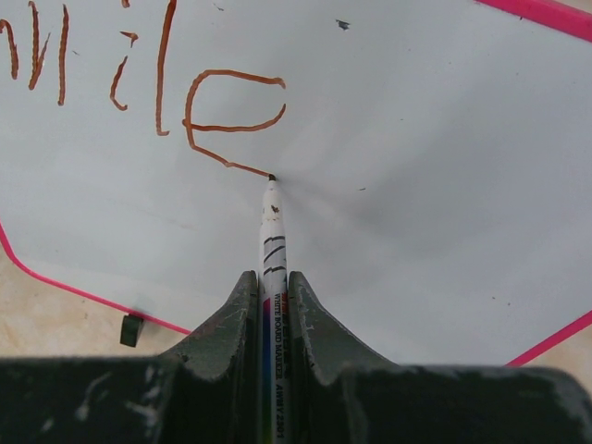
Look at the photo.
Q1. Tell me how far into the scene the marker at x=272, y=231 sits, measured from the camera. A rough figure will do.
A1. 6 inches

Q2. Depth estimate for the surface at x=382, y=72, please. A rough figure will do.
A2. 6 inches

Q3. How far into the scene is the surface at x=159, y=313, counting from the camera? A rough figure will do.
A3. 12 inches

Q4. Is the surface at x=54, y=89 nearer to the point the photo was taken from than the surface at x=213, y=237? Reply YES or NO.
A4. YES

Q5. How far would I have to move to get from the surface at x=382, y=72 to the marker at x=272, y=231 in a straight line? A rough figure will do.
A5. 3 inches

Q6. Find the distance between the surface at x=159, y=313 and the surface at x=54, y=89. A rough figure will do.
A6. 7 inches

